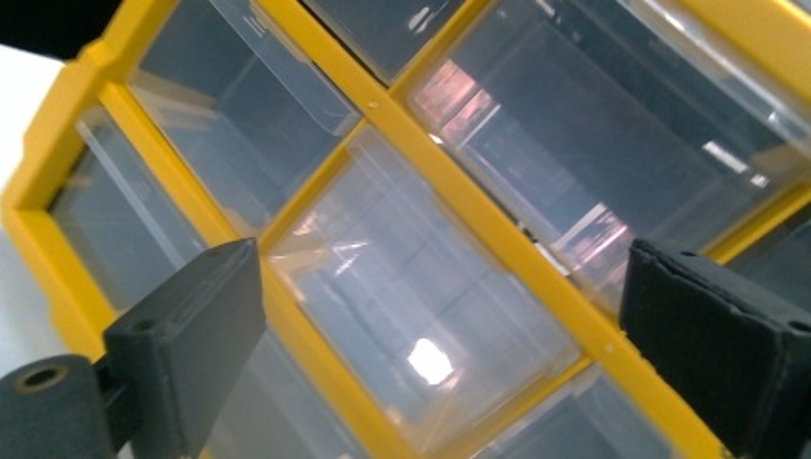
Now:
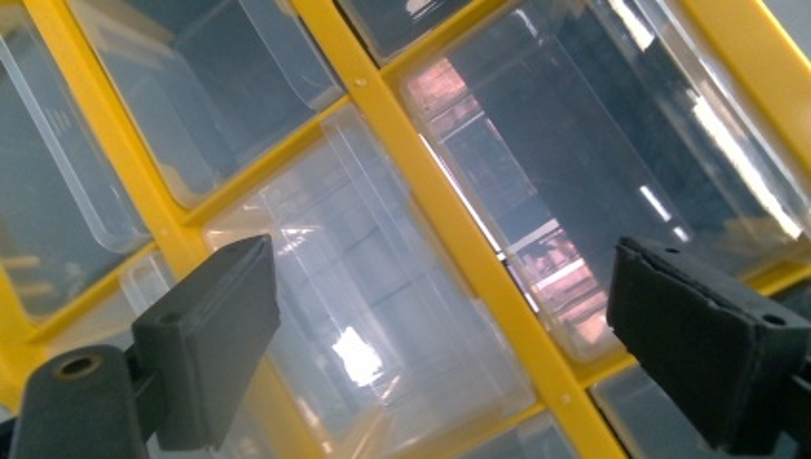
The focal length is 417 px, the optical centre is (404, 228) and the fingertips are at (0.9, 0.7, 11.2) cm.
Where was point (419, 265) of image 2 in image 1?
[470, 270]
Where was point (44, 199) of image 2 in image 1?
[141, 257]
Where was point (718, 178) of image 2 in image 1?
[714, 120]
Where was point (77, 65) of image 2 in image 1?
[148, 143]
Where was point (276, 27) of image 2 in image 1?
[295, 74]
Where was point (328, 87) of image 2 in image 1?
[346, 114]
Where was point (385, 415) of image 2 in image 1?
[455, 400]
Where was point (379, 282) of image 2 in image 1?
[439, 290]
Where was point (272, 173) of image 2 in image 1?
[314, 198]
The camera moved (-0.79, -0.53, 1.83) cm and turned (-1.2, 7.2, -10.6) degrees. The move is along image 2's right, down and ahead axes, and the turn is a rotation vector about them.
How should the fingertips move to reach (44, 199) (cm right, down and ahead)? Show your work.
Same point in image 1: (141, 257)
Lens distortion: small
Corrected for the turn = (141, 257) rotated by (1.2, -7.2, 10.6) degrees = (61, 192)
Parallax in x = 61 - 44 = 17 px
Pixels from centre = 61 - 404 = -343 px
Depth = (focal length * move right - pixels from centre * move ahead) / parallax = (417 * (-0.79) - (-343) * 1.83) / 17 = (-329.43 - (-627.69)) / 17 = 298.26 / 17 = 17.5 cm
Right of the camera = (x - centre x) * depth / focal length = (44 - 404) * 17.5 / 417 = -15.1 cm
Down from the camera = (y - centre y) * depth / focal length = (199 - 228) * 17.5 / 417 = -1.2 cm
From the fingertips = (right, down, depth) - fingertips = (-15.1, -1.2, 17.5) - (0.9, 0.7, 11.2) = (-16.0, -1.9, 6.3) cm
Is that point where the fingertips would close? no
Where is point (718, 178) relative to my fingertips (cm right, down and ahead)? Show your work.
Same point in image 1: (714, 120)
Lens distortion: small
Corrected for the turn = (714, 120) rotated by (1.2, -7.2, 10.6) degrees = (654, 170)
Parallax in x = 654 - 718 = -64 px
Pixels from centre = 654 - 404 = 250 px
Depth = (focal length * move right - pixels from centre * move ahead) / parallax = (417 * (-0.79) - 250 * 1.83) / (-64) = (-329.43 - 457.5) / (-64) = -786.93 / (-64) = 12.3 cm
Right of the camera = (x - centre x) * depth / focal length = (718 - 404) * 12.3 / 417 = 9.3 cm
Down from the camera = (y - centre y) * depth / focal length = (178 - 228) * 12.3 / 417 = -1.5 cm
From the fingertips = (right, down, depth) - fingertips = (9.3, -1.5, 12.3) - (0.9, 0.7, 11.2) = (8.4, -2.2, 1.1) cm
Is that point where the fingertips would close? no
